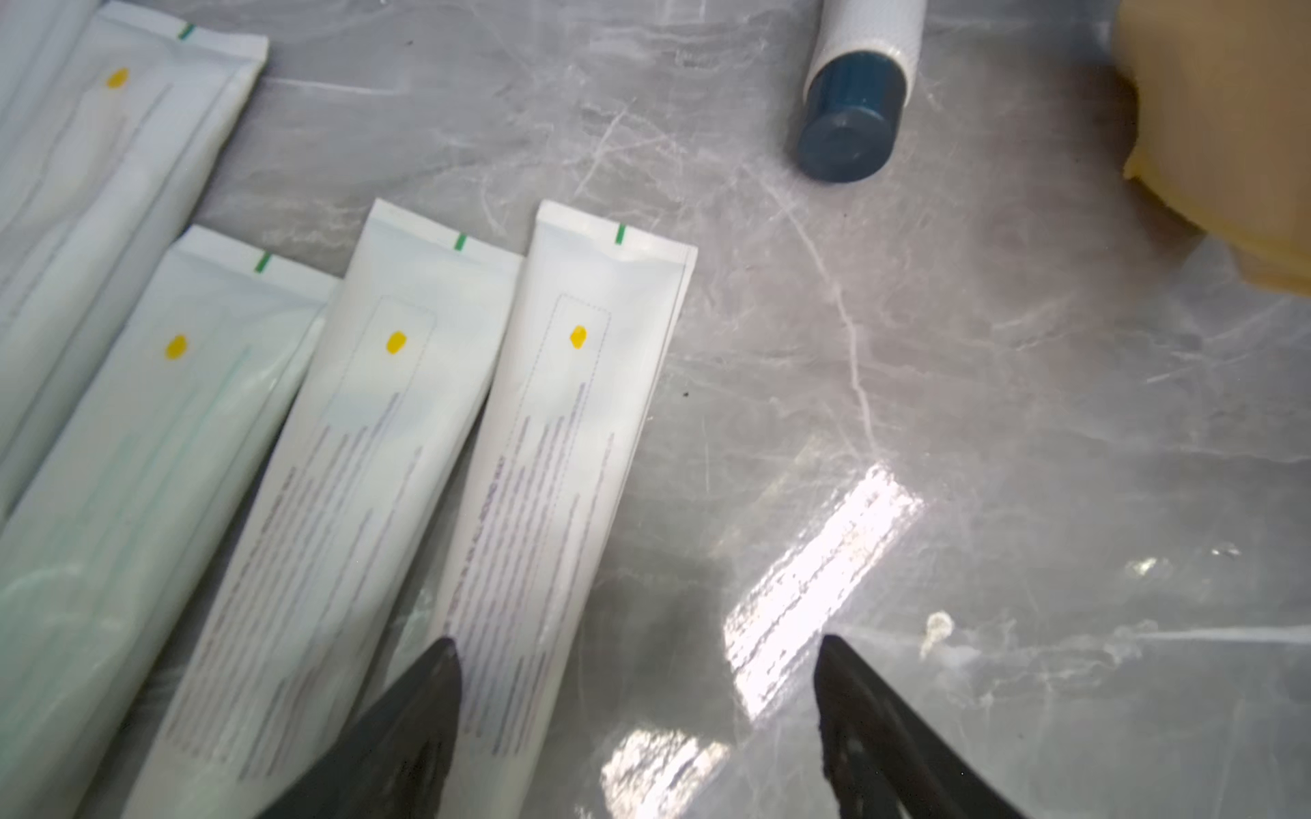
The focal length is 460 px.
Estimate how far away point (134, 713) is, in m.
0.11
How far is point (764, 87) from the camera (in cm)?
15.5
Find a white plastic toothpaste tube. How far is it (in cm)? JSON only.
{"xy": [608, 277], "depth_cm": 13.9}
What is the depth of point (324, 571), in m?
0.11
